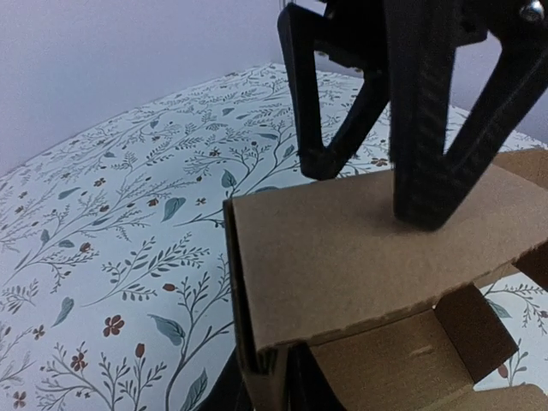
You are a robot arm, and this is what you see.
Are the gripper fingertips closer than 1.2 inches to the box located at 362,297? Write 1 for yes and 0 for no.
0
